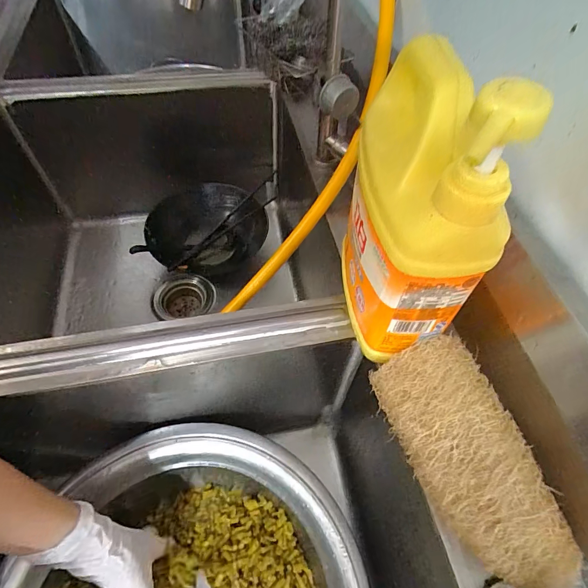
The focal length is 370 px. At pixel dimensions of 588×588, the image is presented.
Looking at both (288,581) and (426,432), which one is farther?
(288,581)

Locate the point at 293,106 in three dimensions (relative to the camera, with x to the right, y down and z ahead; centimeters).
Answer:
(-0.1, -26.1, 51.6)

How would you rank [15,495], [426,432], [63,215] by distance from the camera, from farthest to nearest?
[63,215]
[15,495]
[426,432]

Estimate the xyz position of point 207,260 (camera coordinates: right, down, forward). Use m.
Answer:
(-0.168, -0.065, 0.727)

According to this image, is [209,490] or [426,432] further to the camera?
[209,490]

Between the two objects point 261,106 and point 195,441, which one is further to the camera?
point 261,106

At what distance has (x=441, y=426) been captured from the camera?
10.44 inches

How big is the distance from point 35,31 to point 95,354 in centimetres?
124.4

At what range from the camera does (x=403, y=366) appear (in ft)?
0.944

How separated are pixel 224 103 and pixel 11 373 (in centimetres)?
56.1

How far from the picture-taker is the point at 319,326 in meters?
0.366

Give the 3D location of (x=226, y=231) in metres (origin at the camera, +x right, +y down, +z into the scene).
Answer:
(-0.132, -0.123, 0.733)

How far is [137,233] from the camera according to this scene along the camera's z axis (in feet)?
2.531

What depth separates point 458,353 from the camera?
0.906 feet

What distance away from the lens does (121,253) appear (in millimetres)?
760

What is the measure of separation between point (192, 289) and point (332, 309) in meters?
0.417

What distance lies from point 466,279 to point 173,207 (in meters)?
0.622

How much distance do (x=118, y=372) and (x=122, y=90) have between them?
46.1 centimetres

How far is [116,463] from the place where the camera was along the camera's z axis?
43.1cm

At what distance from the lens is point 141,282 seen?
0.711 meters

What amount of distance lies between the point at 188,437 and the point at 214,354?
0.168 m

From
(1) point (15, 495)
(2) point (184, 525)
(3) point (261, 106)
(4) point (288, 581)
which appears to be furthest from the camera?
(3) point (261, 106)

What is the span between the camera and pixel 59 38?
3.495 feet
